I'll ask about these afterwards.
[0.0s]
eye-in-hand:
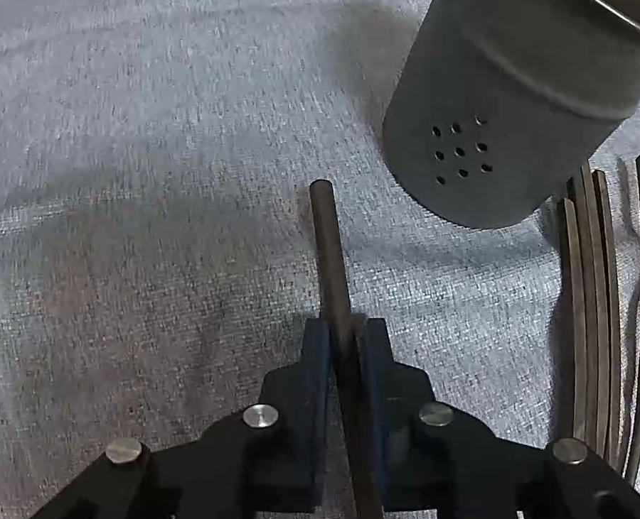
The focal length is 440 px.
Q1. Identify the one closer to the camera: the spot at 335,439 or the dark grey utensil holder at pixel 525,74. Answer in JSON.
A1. {"result": "dark grey utensil holder at pixel 525,74"}

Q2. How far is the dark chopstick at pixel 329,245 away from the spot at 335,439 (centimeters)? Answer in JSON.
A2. {"result_cm": 6.1}

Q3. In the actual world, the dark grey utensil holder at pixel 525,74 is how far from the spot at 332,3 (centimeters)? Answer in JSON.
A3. {"result_cm": 15.5}

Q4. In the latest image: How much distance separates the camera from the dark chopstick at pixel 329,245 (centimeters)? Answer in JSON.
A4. {"result_cm": 14.0}

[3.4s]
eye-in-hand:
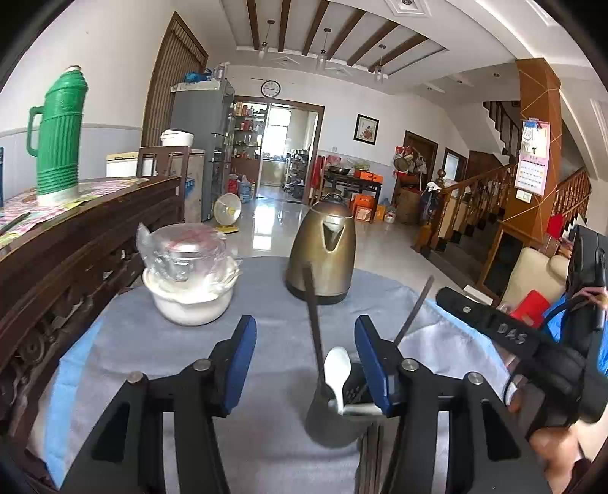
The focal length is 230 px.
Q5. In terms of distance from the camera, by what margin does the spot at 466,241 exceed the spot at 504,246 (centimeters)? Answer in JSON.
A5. {"result_cm": 95.3}

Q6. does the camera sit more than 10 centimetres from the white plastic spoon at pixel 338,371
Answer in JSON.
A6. {"result": true}

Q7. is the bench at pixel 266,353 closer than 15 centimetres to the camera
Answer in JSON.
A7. {"result": false}

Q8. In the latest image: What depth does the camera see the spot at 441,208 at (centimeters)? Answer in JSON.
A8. {"result_cm": 273.5}

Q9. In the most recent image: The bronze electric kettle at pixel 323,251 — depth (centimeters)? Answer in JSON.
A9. {"result_cm": 45.7}

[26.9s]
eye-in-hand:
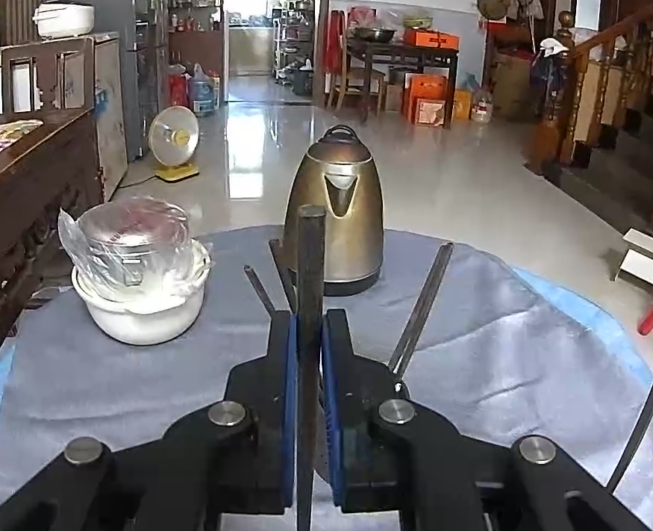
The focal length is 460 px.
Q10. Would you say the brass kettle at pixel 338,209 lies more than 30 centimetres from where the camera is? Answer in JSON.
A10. {"result": true}

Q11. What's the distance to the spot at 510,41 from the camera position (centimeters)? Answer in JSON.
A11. {"result_cm": 439.5}

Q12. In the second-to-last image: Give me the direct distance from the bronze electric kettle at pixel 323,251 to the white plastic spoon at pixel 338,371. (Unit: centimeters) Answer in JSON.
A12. {"result_cm": 28.3}

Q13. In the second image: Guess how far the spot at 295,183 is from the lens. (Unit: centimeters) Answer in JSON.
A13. {"result_cm": 464.6}

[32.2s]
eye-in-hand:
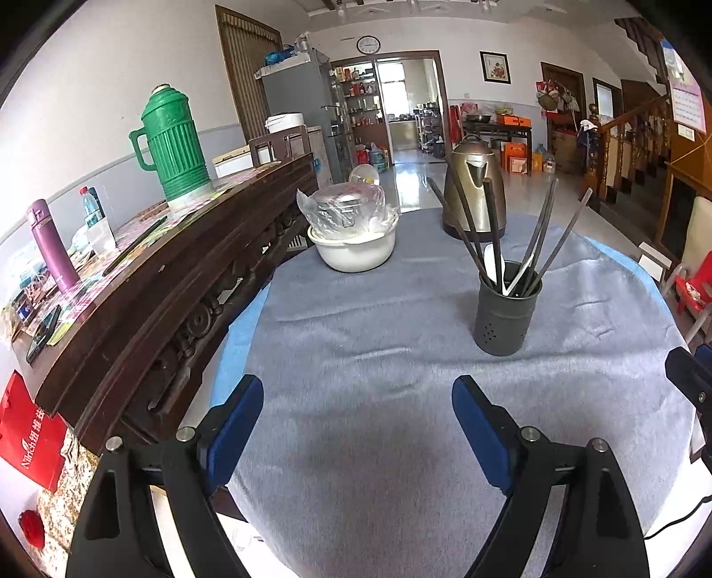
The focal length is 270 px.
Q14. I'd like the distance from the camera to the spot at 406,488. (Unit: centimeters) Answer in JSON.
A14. {"result_cm": 24.1}

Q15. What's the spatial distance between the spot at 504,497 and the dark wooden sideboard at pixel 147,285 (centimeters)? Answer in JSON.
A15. {"result_cm": 50.6}

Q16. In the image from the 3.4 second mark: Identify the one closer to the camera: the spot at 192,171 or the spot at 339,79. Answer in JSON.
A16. {"result": "spot at 192,171"}

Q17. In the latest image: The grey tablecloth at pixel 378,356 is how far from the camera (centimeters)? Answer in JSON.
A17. {"result_cm": 39.2}

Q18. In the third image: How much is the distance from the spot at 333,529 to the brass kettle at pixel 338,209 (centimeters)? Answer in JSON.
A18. {"result_cm": 42.9}

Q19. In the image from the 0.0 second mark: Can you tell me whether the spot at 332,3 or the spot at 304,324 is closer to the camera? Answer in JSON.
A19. {"result": "spot at 304,324"}

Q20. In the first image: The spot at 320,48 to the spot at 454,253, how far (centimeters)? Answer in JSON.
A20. {"result_cm": 11.4}

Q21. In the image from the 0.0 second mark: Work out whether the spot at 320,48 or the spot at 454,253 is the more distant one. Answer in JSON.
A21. {"result": "spot at 320,48"}

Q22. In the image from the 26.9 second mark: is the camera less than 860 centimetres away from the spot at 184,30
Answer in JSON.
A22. {"result": true}

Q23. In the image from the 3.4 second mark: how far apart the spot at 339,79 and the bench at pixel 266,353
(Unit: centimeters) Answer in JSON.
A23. {"result_cm": 491.4}

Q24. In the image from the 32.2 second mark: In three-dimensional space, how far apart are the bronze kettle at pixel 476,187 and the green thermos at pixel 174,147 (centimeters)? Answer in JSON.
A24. {"result_cm": 69.5}

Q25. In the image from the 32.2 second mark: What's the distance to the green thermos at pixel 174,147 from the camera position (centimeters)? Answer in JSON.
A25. {"result_cm": 44.5}

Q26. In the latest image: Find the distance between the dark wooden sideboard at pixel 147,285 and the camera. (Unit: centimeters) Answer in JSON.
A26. {"result_cm": 29.3}

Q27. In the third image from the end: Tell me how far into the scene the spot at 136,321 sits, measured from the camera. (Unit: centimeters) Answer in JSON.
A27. {"result_cm": 33.2}

